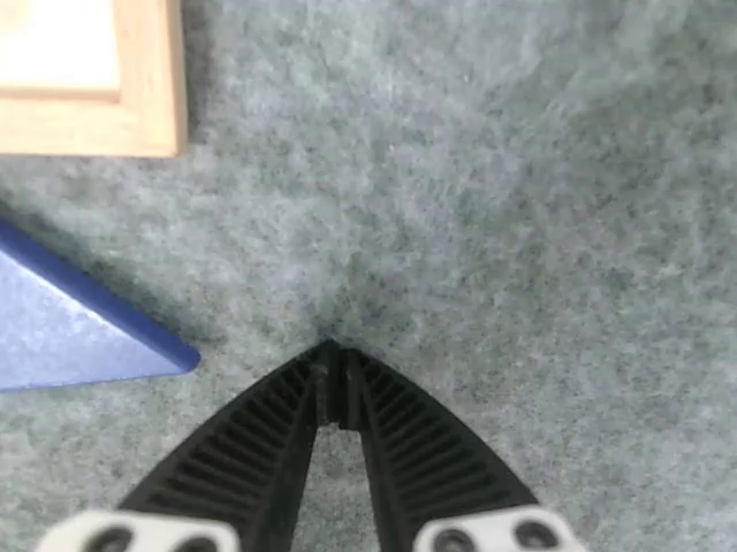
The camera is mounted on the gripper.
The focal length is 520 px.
Where along the depth axis is the point at <607, 257>, counting from the camera? Tell me briefly.
Answer:
12.2 cm.
If I'm looking through this camera, how far away is the point at <595, 359>? Tell me briefly.
Answer:
Around 12.9 cm.
Which is the more distant of the point at <471, 374> and the point at <190, 519>? Tell me briefly.
Answer:
The point at <471, 374>, it's more distant.
Report the depth value at the point at <314, 343>. Tell me briefly.
Answer:
Looks like 12.6 cm.
What is the depth value of the point at <668, 73>? Tell me briefly.
Answer:
About 11.1 cm from the camera.
How far off is the point at <309, 327> from whoever took this picture? Tell me briefly.
Answer:
The camera is 12.5 cm from the point at <309, 327>.
